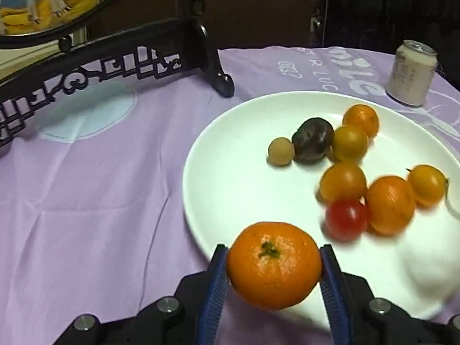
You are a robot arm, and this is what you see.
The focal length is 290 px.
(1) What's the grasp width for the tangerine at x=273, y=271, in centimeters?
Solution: 3.6 centimeters
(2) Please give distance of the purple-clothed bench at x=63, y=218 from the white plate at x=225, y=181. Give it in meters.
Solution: 0.156 meters
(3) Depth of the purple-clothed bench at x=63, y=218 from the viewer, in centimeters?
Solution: 20.6 centimeters
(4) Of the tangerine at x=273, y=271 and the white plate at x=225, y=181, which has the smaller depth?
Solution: the tangerine
